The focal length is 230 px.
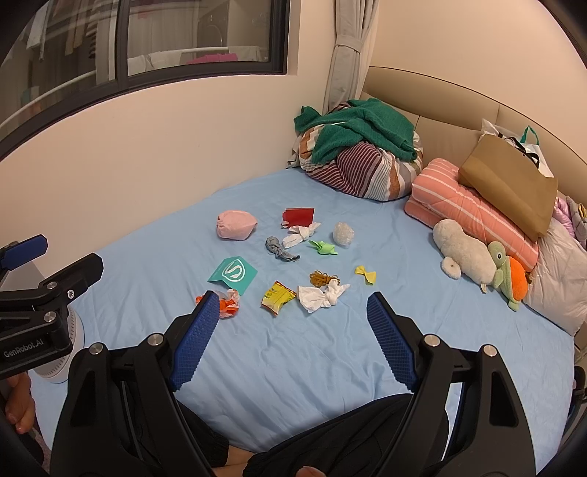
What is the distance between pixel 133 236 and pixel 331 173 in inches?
32.66

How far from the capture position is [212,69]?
27.05 inches

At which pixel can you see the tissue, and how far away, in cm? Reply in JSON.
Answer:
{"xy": [323, 295], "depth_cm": 49.8}

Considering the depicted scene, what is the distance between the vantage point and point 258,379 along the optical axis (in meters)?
0.363

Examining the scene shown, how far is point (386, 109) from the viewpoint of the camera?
0.904 meters

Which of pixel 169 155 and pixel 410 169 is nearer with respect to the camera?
pixel 169 155

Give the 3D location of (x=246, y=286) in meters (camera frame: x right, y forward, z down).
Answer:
(-0.114, 0.539, 0.122)

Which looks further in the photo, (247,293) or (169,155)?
(169,155)

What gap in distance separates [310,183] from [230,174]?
1.174 ft

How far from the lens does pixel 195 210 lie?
2.630ft

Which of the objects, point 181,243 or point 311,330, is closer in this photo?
point 311,330

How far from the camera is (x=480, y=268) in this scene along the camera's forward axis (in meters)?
0.522

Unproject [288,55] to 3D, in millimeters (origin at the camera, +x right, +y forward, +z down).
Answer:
(-22, 836, -872)

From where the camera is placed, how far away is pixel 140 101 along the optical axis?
511 millimetres

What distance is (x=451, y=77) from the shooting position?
0.758m

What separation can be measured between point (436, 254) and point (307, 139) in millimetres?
750

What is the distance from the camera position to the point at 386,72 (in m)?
0.995

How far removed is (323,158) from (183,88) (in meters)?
0.635
